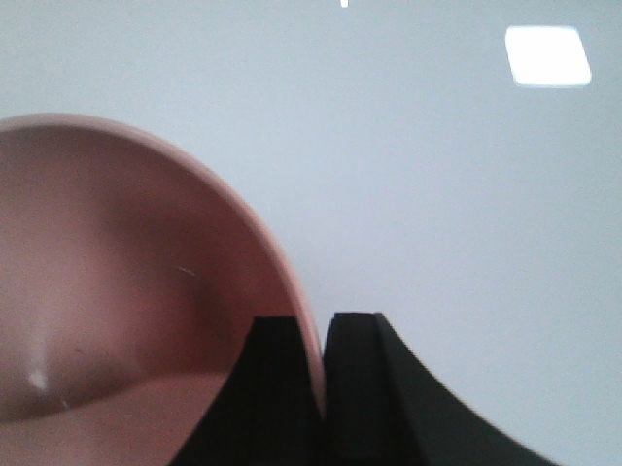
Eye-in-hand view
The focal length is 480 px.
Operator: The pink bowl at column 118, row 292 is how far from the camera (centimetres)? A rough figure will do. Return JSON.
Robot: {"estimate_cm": 17}
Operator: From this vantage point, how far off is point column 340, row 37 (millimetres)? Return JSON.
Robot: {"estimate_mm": 464}
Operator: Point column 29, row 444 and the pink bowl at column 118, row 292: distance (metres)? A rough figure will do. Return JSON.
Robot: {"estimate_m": 0.05}
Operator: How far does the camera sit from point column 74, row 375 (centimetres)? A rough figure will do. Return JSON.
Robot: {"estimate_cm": 16}
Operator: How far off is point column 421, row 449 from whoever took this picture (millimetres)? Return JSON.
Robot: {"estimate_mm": 68}
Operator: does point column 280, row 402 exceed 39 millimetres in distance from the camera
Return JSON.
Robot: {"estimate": true}
